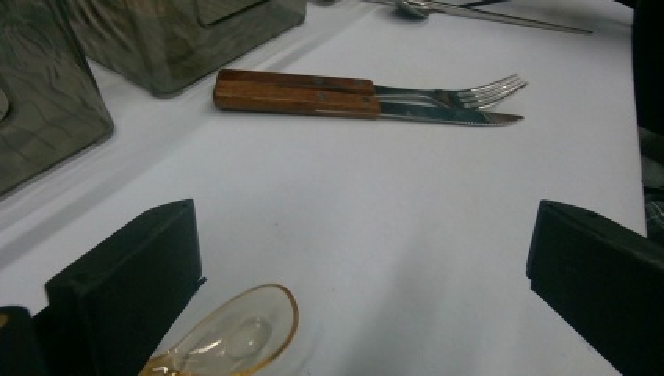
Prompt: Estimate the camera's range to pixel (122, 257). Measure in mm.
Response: It's about 62 millimetres away.

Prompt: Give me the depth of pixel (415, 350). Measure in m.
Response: 0.130 metres or so.

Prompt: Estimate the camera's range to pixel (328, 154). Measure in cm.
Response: It's 19.1 centimetres away.

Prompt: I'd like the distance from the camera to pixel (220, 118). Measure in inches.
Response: It's about 7.8 inches away.

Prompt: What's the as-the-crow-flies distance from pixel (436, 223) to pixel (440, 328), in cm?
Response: approx 5.2 centimetres

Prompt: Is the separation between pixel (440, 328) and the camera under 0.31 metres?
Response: Yes

